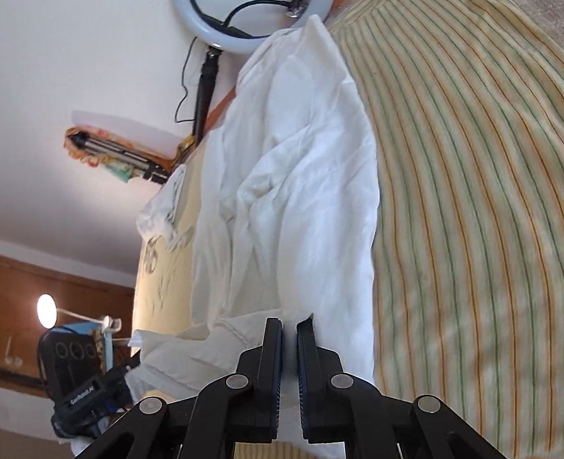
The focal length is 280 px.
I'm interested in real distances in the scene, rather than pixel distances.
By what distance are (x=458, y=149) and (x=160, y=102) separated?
606 millimetres

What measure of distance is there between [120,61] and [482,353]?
66.2 centimetres

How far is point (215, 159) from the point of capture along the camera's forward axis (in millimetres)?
376

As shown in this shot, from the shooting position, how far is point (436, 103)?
0.14 m

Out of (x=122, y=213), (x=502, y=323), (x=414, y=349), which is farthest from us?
(x=122, y=213)

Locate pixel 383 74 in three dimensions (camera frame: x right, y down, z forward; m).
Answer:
(0.074, -0.117, 0.177)

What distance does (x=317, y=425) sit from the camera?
2.25 inches

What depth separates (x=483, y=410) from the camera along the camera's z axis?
0.08m

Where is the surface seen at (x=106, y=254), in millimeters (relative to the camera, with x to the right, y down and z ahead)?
(-1095, 134, 1502)

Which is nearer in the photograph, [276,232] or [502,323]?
[502,323]

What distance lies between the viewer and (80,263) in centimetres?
167.5

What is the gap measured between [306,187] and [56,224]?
150.6 cm

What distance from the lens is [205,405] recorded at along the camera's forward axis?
2.39 inches

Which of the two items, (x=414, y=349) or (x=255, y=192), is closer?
(x=414, y=349)

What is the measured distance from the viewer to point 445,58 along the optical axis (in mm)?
135

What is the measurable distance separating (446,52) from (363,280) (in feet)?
0.53

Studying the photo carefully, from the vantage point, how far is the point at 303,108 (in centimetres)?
23.8

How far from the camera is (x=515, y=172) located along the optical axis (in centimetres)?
9.1

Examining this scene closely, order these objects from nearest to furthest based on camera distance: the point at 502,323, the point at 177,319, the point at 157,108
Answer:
the point at 502,323 → the point at 177,319 → the point at 157,108

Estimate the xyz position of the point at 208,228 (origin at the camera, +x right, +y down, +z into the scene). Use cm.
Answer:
(-8.4, -0.2, 31.5)

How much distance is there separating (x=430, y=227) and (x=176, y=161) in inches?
25.96

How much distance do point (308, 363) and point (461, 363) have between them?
7.2 cm

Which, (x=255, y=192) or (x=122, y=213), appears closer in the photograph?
(x=255, y=192)
